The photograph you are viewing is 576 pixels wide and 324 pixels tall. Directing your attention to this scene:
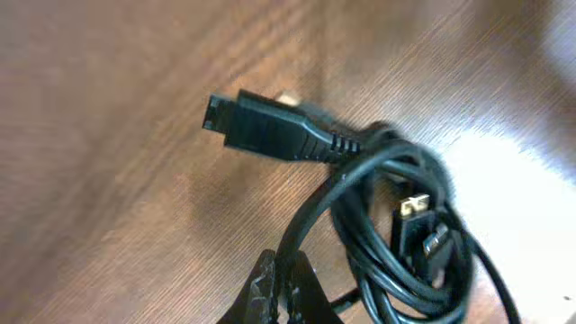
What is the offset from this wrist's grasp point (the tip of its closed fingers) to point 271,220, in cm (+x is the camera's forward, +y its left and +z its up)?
(10.9, 1.1, -0.7)

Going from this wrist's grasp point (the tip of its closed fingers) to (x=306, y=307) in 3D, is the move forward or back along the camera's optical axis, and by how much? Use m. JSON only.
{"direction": "back", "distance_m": 0.035}

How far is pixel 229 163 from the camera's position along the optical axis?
0.201 metres

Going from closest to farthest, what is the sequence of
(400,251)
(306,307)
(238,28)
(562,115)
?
(306,307), (400,251), (238,28), (562,115)

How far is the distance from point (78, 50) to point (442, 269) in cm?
27.3

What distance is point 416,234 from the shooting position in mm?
179

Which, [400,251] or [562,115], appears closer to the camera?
[400,251]

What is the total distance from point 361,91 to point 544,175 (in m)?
0.156

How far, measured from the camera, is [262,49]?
201 mm

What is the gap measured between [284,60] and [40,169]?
0.586 ft

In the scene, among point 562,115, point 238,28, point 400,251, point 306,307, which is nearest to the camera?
point 306,307

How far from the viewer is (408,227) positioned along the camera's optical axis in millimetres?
179

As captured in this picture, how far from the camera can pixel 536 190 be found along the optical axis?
221 millimetres

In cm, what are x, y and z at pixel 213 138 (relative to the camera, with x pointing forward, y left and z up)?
(20.0, 5.1, 1.7)

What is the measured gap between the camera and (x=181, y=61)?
0.197 metres

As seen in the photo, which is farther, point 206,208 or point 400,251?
point 206,208

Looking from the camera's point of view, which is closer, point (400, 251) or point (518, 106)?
point (400, 251)

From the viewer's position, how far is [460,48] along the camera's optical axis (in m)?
0.213

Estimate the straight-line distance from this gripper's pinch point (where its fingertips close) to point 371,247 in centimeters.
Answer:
7.4

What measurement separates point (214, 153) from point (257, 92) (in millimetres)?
51

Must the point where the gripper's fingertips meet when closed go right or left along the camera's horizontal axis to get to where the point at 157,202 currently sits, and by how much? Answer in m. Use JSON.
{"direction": "left", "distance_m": 0.088}

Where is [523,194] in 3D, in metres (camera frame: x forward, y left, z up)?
(0.220, -0.178, -0.024)

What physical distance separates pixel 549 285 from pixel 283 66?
0.858 feet

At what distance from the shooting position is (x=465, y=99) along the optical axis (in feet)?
0.704

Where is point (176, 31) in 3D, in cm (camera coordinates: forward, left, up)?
(19.7, 7.6, 8.9)

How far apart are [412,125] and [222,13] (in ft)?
0.508

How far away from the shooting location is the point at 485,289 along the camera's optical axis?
218 millimetres
